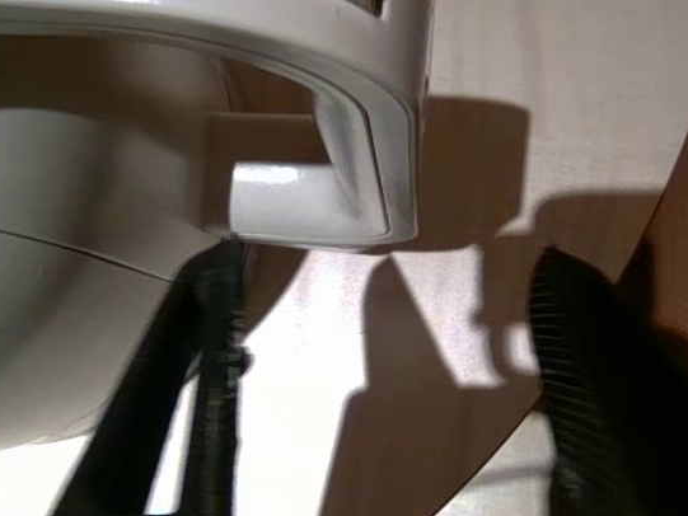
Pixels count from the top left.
point (463, 17) z distance from camera (millimetres): 245
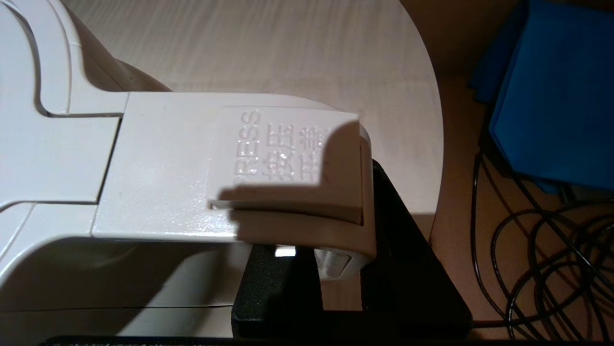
point (302, 15) z distance from camera (millimetres): 294
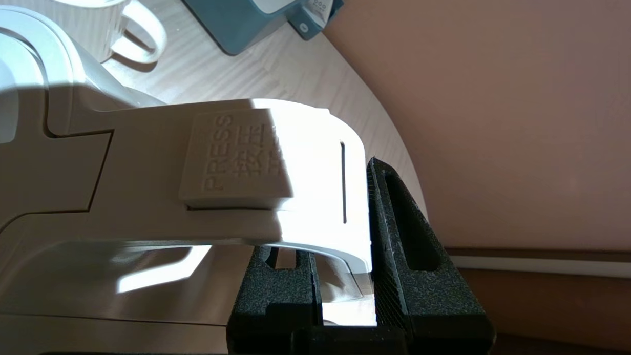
point (481, 255) z distance from camera (millimetres): 774
